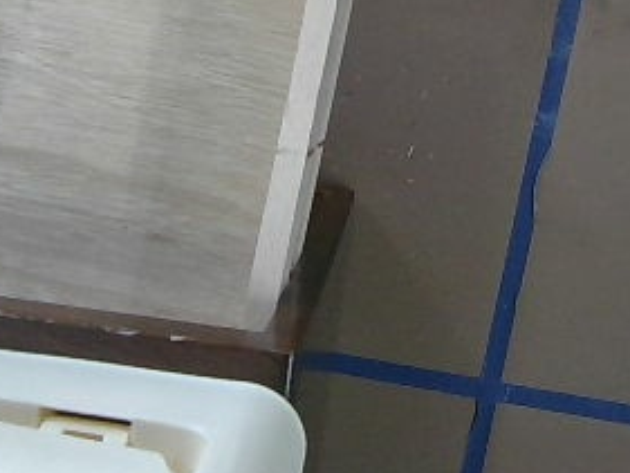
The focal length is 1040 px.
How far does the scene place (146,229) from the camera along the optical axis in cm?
37.0

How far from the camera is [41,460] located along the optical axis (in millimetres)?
243

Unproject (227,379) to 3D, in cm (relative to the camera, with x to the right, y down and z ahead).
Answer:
(-2.3, 3.8, 28.7)

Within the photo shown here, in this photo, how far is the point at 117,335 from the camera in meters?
0.291

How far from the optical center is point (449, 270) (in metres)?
0.492

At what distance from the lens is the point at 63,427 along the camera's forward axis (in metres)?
0.263

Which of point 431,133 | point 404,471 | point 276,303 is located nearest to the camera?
point 276,303

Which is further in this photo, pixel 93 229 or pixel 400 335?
pixel 400 335

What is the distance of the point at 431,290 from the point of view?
1.624ft

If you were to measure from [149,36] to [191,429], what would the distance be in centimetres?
15.1

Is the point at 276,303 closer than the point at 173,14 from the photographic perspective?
Yes

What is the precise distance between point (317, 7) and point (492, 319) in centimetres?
23.5

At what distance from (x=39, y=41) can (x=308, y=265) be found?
11.9 centimetres

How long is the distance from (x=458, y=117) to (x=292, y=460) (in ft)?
0.779

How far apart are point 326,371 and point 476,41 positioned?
0.173 metres

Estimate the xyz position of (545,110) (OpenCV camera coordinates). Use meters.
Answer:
(0.106, -0.057, 0.469)

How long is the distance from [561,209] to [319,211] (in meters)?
0.118

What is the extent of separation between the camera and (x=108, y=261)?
37.3 centimetres

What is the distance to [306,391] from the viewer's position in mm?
514

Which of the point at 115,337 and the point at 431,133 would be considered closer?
the point at 115,337

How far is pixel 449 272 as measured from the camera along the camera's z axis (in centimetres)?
49.2

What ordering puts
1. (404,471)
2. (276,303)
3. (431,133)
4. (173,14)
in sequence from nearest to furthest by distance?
(276,303)
(173,14)
(431,133)
(404,471)

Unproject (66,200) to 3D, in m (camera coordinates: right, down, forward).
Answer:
(-0.085, -0.013, 0.371)
